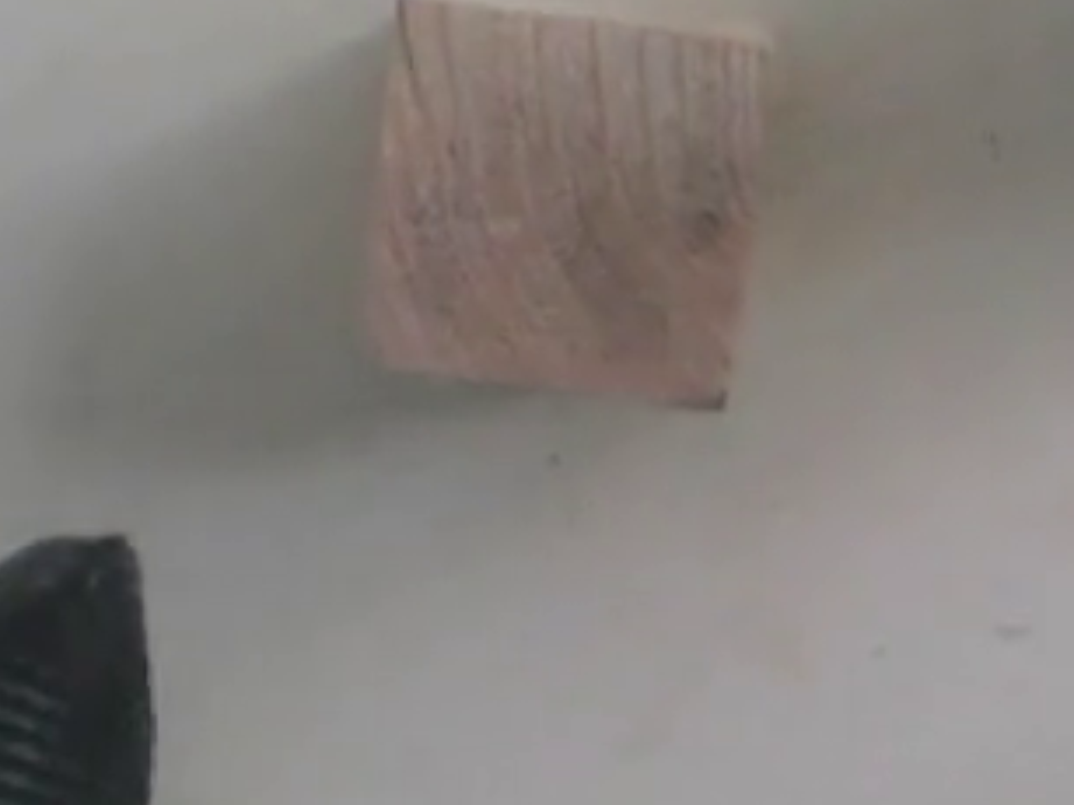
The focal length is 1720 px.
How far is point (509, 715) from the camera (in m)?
0.227
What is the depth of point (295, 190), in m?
0.218
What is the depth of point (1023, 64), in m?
0.217
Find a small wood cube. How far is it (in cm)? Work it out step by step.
Location: (568, 162)
Endpoints: (380, 176), (751, 224)
Size in the image = √((751 − 380)² + (224 − 176)²) = 374 px
Actual size ≈ 3.9 cm
Depth = focal length × actual size ÷ size in the image = 1720 × 3.9 ÷ 374 = 17.9 cm
